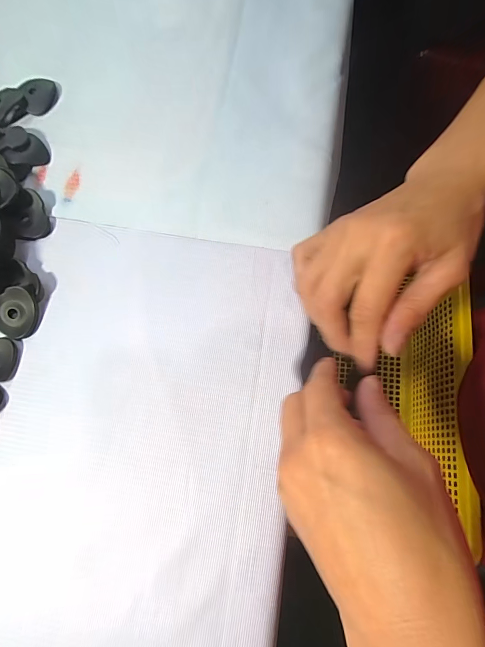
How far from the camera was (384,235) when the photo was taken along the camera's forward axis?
17.7 centimetres

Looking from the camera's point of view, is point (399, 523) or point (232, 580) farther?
point (232, 580)

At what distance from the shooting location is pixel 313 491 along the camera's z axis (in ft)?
0.410

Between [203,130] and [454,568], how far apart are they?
31.0 centimetres

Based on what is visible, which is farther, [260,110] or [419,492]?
[260,110]

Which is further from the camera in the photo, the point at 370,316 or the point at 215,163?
the point at 215,163

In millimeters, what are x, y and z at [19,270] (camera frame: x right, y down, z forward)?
(-160, -36, 225)

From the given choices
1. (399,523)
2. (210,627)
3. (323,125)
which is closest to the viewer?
(399,523)

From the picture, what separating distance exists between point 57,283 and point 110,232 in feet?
0.179

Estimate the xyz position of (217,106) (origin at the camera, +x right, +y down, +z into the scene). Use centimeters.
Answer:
(-2.3, -17.4, 28.6)

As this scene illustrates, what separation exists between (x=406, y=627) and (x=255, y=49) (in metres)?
0.393

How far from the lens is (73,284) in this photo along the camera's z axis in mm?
231

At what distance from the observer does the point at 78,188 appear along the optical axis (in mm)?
255

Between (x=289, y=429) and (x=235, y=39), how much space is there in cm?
33.3

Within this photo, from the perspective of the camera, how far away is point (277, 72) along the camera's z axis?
0.977 feet

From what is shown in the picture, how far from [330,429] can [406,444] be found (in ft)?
0.121

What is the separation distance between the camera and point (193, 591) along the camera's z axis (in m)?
0.169

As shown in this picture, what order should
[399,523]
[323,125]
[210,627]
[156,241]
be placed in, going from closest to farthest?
[399,523]
[210,627]
[156,241]
[323,125]

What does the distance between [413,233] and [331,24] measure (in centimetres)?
25.0

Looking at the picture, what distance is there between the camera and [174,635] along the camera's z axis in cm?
16.1

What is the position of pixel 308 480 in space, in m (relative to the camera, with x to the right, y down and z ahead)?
(0.027, 0.067, 0.128)

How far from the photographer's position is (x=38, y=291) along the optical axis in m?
0.223

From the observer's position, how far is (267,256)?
240 millimetres
